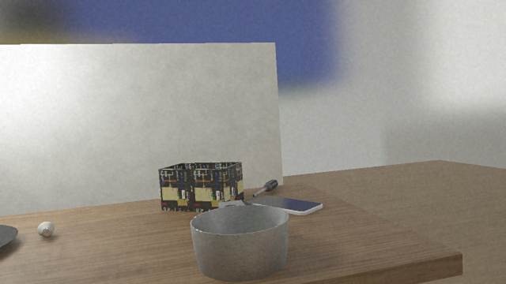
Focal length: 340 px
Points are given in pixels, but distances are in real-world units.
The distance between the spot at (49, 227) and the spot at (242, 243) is 39 centimeters.
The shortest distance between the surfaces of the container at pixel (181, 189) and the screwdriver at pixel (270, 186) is 2 centimeters.
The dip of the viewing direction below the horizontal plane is 4°.
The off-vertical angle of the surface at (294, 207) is 88°.
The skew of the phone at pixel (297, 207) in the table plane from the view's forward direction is 46°.
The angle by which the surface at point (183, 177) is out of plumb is 0°.
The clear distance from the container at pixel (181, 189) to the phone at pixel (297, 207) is 2 centimeters.
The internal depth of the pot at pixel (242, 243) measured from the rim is 5 centimeters.
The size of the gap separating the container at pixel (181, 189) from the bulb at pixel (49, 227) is 20 centimeters.
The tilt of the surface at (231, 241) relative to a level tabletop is 87°.
